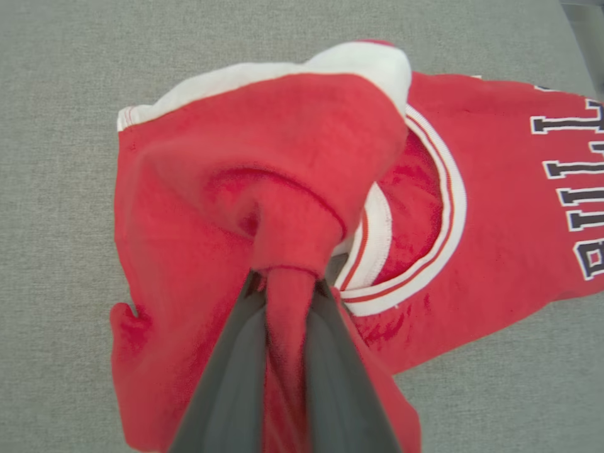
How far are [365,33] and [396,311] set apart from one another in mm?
205

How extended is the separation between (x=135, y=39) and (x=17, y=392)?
0.251m

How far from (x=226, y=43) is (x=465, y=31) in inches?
7.52

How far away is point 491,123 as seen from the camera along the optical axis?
0.204 metres

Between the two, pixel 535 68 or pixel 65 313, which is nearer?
pixel 65 313

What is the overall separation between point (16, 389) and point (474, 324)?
10.96 inches

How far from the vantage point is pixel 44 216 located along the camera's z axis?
181 mm

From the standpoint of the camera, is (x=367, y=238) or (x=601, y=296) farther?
(x=601, y=296)

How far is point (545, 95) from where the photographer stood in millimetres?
213

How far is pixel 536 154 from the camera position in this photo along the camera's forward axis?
0.204 meters

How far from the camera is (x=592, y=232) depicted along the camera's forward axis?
0.655ft

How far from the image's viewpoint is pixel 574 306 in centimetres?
22.0

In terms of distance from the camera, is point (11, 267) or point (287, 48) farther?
point (287, 48)

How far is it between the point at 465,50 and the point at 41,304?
352mm

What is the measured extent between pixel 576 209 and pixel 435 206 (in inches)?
3.58

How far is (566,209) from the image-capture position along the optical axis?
0.648 feet

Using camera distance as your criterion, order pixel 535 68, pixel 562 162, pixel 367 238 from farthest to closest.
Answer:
pixel 535 68 > pixel 562 162 > pixel 367 238

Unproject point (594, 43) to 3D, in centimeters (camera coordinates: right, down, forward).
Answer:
(25.4, -15.9, 27.5)

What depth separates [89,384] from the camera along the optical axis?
0.566 feet

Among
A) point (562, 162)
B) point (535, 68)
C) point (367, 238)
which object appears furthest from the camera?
point (535, 68)

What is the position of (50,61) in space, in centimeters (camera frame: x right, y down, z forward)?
(-18.3, -12.1, 20.2)

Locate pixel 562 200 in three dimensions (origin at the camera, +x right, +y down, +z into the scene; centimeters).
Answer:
(15.9, -1.6, 19.8)

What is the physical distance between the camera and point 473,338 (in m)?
0.189
